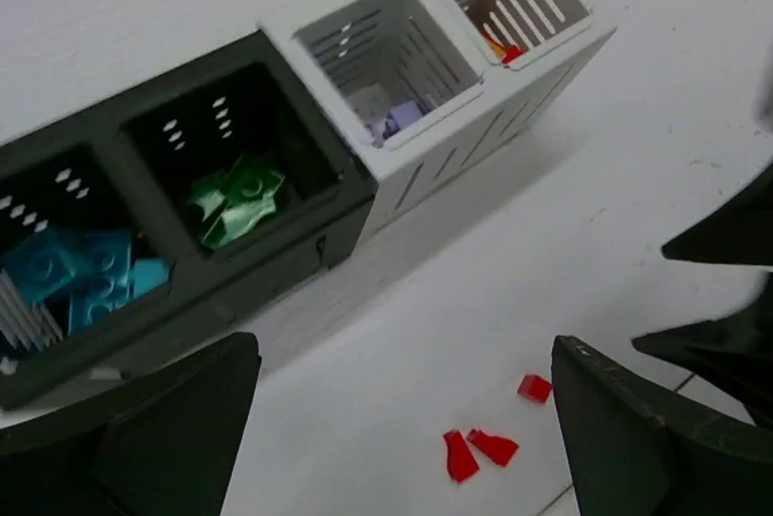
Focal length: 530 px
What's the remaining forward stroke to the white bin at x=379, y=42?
10.1in.
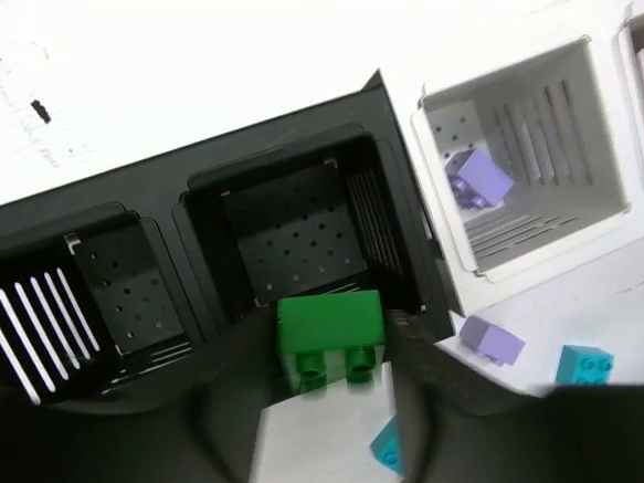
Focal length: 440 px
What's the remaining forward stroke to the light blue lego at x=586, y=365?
2.8in.
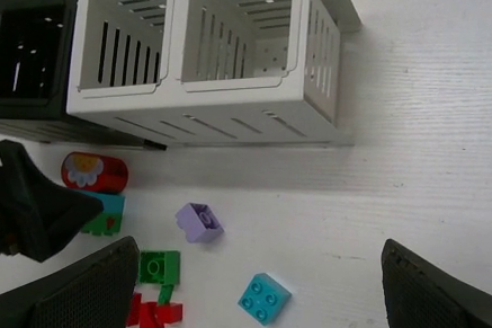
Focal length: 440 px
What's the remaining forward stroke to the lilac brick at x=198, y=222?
5.8in.
